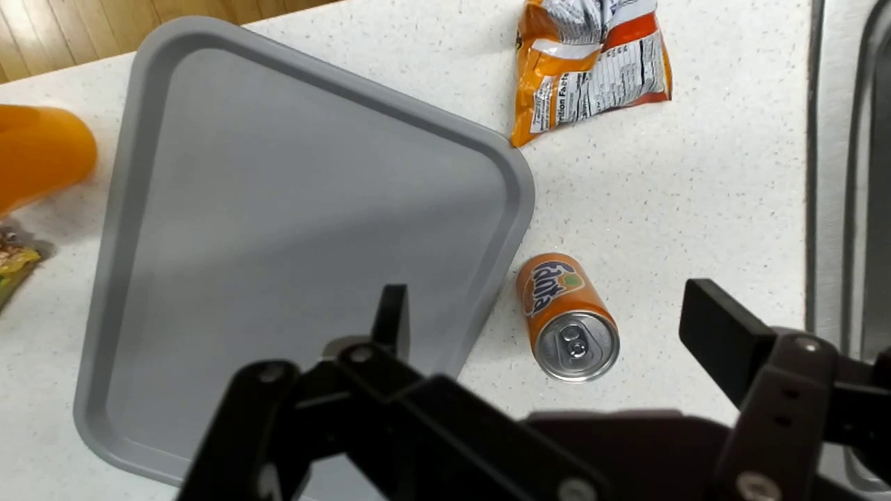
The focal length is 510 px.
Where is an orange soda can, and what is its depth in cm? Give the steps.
Pixel: (567, 316)
Endpoints: (527, 326), (605, 307)
Size in pixels = sqrt((605 - 527)^2 + (326 - 307)^2) = 80 px
Actual size: about 5.1 cm
Distance from the camera = focal length * actual size / size in pixels = 510 * 5.1 / 80 = 32.5 cm
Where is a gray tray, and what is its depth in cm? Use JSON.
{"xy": [313, 173], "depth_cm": 39.3}
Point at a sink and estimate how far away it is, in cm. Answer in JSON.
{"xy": [836, 139], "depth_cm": 37.6}
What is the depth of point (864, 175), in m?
0.384
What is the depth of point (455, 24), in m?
0.358
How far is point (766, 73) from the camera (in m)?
0.364
